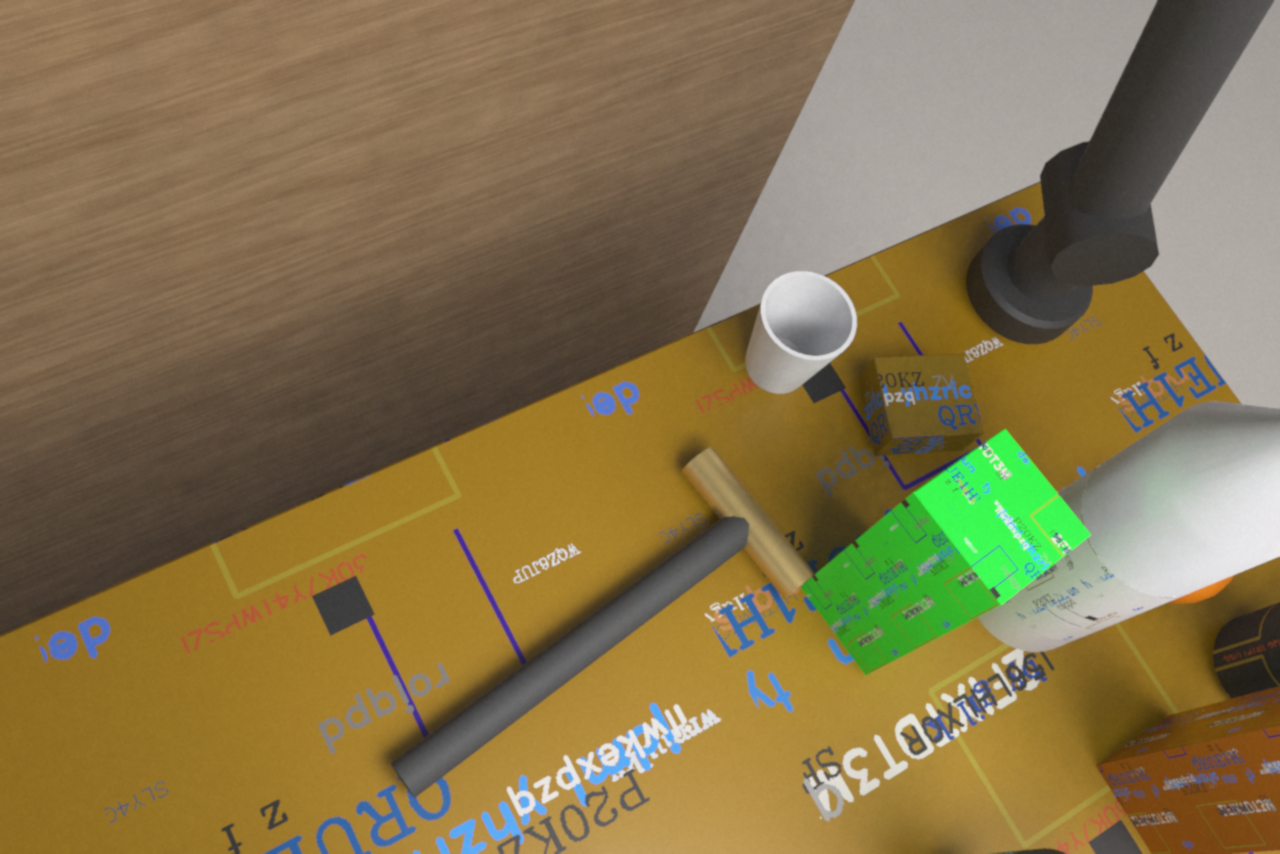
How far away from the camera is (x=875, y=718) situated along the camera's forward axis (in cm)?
76.9

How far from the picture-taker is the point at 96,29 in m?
0.709

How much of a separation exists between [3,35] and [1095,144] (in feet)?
2.171

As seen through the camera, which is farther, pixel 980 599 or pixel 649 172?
pixel 649 172

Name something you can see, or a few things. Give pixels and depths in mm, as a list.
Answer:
- cup (801, 327): 844 mm

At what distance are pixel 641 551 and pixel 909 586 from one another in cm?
19.2

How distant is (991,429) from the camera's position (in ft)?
2.849

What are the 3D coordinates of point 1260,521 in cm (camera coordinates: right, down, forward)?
(30.8, 4.7, 57.9)

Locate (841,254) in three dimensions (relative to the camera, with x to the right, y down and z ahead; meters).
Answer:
(0.331, -0.283, 1.919)

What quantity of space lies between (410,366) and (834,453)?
68.7 centimetres

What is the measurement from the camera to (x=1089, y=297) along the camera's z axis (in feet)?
2.914

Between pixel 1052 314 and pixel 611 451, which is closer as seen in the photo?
pixel 611 451

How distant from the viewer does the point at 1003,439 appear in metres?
0.636

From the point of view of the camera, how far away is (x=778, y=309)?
82.8 cm

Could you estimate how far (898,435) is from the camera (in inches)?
31.97

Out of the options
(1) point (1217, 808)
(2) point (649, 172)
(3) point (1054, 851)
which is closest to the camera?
(3) point (1054, 851)

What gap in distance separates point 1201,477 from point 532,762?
414 millimetres

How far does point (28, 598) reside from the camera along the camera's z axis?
1.411 m
